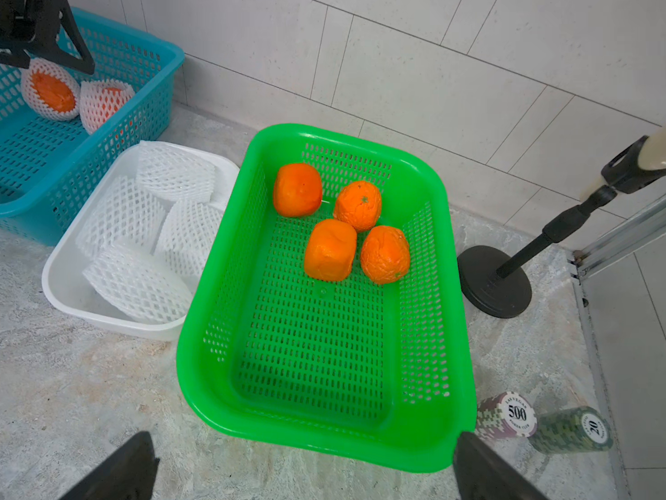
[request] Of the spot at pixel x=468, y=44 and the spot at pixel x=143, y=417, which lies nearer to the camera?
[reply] the spot at pixel x=143, y=417
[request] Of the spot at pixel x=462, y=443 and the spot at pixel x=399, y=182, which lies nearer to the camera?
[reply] the spot at pixel x=462, y=443
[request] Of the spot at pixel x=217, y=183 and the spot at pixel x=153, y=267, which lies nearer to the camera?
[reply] the spot at pixel x=153, y=267
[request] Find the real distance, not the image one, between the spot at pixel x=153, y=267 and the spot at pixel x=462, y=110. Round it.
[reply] about 0.48 m
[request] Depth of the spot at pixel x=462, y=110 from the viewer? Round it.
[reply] about 0.50 m
